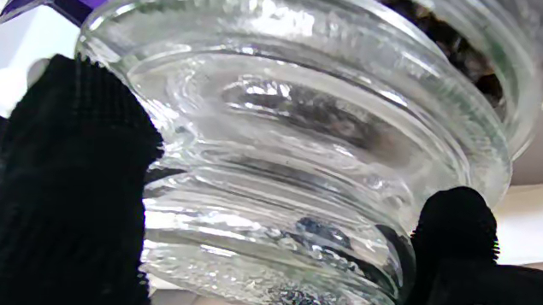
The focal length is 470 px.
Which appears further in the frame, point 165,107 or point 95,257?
point 165,107

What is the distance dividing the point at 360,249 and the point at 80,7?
154 mm

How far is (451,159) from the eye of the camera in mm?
98

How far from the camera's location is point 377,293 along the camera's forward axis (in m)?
0.098

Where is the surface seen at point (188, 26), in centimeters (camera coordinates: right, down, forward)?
(-1.4, -2.2, 9.3)

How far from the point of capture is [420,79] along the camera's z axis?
88 millimetres

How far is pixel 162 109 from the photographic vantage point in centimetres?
10.4

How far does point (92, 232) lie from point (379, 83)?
0.055 metres

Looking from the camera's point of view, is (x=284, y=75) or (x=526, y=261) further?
(x=526, y=261)

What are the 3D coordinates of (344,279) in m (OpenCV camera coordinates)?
(0.016, 0.028, 0.098)

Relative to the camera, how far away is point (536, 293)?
7.1 centimetres

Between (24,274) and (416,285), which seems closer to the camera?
(24,274)

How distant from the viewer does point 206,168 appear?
10.2 cm

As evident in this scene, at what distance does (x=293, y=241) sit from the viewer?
9.7cm

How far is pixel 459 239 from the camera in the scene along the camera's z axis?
0.092 m

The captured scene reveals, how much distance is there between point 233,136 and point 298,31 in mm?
27
